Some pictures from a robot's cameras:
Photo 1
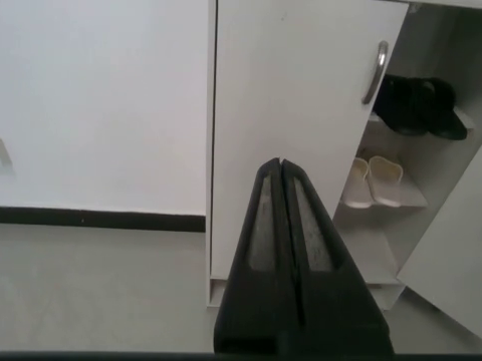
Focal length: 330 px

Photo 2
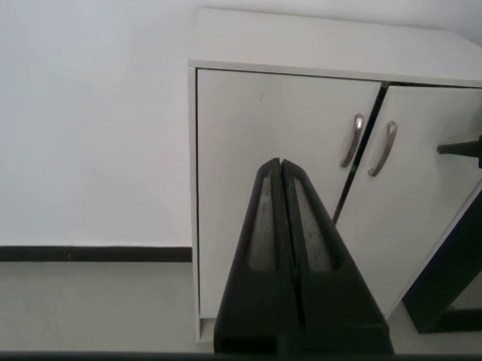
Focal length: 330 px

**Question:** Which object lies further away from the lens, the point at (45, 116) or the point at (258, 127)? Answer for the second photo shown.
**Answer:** The point at (45, 116)

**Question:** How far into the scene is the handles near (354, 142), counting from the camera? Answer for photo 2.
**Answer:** ~0.422 metres

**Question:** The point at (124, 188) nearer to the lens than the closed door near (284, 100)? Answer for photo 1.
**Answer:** No

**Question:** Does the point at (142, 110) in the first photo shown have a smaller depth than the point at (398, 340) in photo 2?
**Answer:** Yes

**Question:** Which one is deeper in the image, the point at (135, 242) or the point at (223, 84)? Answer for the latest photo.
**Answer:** The point at (135, 242)

